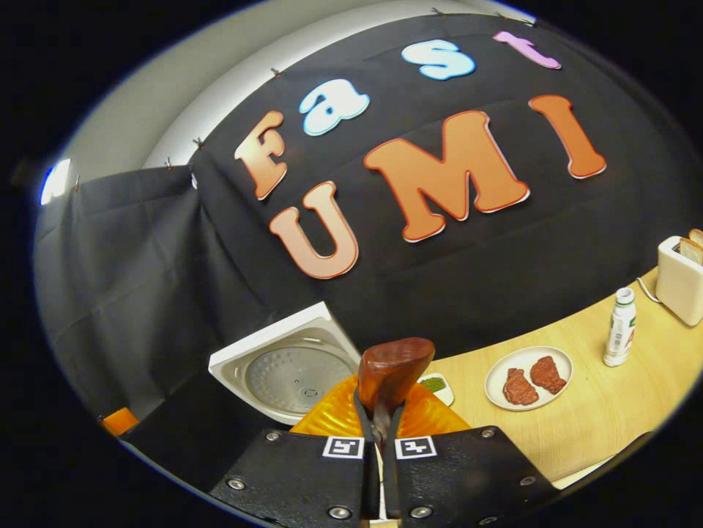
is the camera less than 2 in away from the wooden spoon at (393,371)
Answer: No
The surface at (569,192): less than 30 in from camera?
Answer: Yes
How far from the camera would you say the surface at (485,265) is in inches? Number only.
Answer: 20.8
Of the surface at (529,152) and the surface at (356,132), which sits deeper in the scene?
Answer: surface at (356,132)
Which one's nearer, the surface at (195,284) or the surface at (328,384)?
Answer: surface at (328,384)
